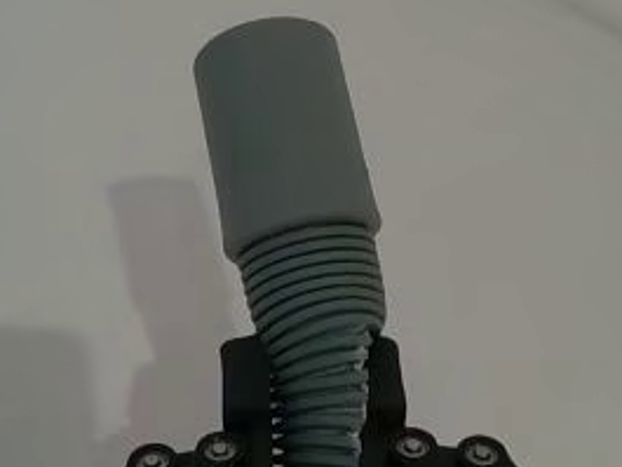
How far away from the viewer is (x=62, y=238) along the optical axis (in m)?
0.292

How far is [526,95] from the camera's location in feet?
1.414

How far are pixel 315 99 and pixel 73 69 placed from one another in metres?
0.188

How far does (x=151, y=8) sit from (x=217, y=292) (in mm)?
140

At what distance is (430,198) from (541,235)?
4.6cm

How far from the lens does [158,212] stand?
0.308m

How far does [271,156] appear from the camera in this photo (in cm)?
17.3

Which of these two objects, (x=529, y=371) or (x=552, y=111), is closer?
(x=529, y=371)

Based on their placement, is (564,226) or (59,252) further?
(564,226)

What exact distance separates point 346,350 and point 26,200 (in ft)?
0.547

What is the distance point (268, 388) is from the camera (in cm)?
16.4

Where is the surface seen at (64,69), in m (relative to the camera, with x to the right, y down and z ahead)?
(-0.091, -0.061, 0.337)

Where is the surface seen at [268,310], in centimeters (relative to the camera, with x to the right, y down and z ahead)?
(-0.8, 1.4, 16.9)

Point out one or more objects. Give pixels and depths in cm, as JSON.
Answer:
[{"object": "plain grey socket", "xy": [292, 141], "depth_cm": 17.4}]

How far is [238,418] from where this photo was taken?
0.531 feet

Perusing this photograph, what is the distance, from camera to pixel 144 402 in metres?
0.266

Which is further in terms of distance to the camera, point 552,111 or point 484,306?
point 552,111

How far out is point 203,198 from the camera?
0.318m
